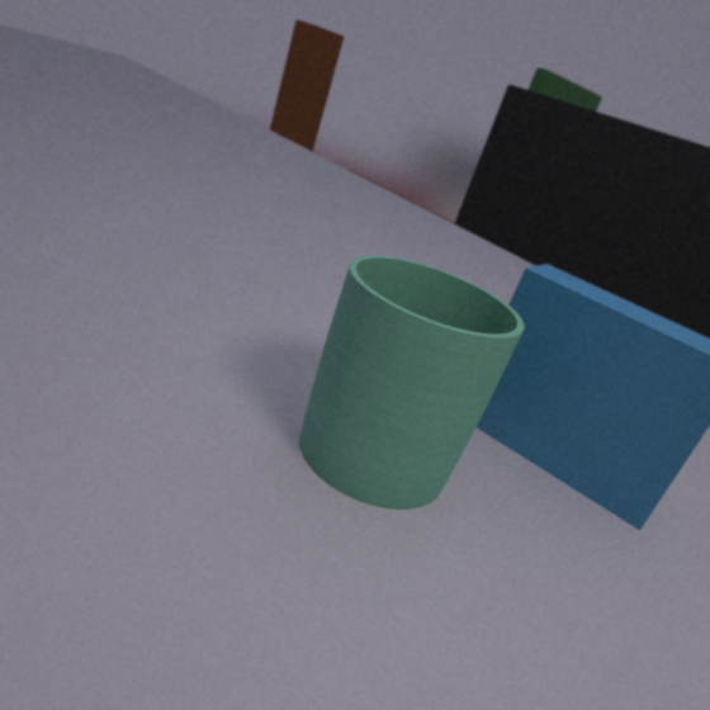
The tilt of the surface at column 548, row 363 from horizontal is 90 degrees.
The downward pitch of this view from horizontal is 24 degrees.
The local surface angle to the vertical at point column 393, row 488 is 3 degrees.
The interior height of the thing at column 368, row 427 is 8.8 centimetres.
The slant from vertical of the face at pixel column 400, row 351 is 1 degree.
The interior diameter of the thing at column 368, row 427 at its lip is 7.5 centimetres.
